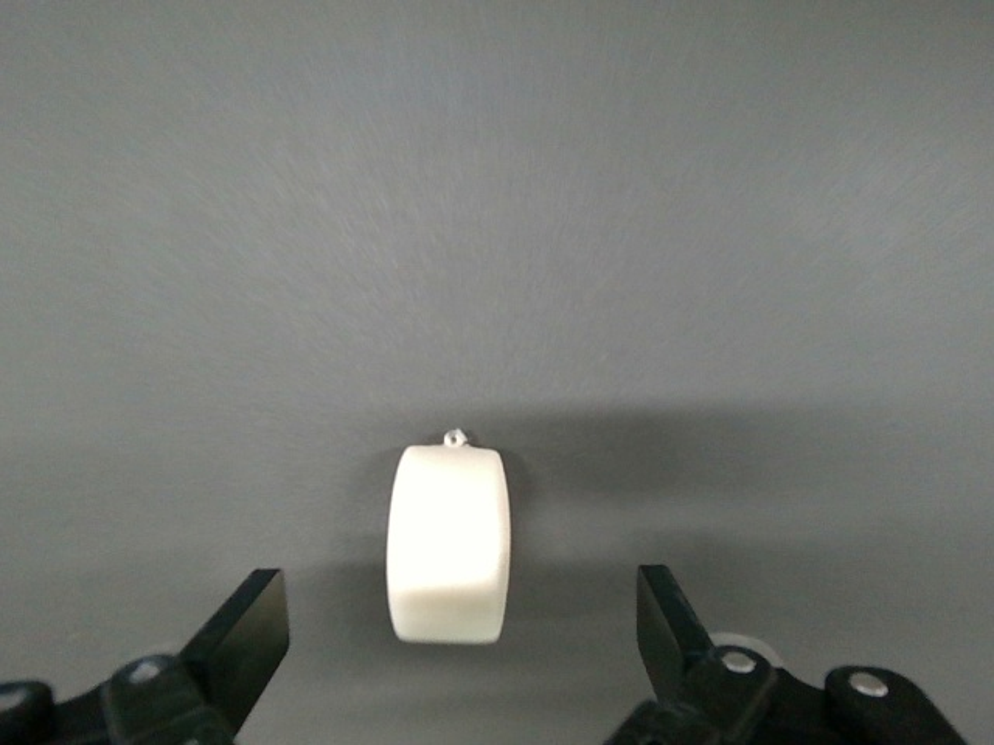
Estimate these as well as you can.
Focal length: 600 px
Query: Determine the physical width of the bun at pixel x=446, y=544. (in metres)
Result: 0.036 m
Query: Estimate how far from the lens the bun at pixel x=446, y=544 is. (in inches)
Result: 6.8 in
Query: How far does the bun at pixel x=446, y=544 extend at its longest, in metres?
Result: 0.067 m
